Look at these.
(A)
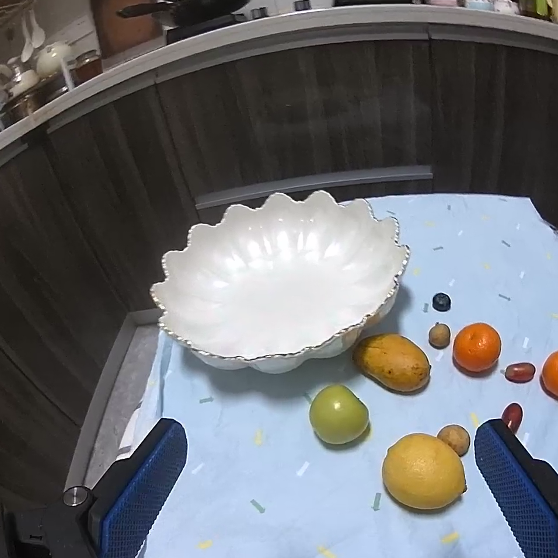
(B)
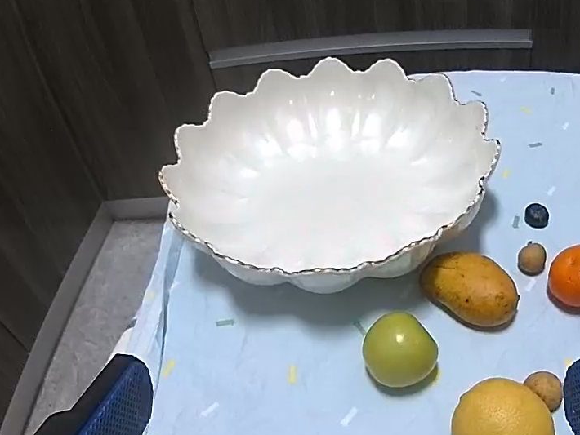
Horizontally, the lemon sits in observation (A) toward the right.
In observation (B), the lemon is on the right.
